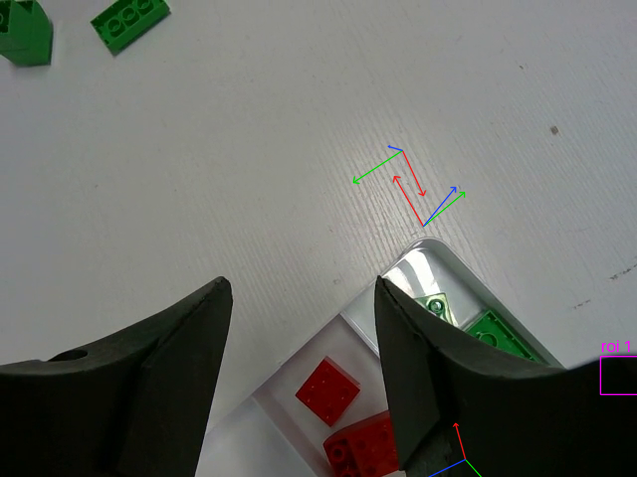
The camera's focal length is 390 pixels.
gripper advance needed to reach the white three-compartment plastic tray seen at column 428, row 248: 0.095 m
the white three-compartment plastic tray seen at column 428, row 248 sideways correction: 0.085 m to the right
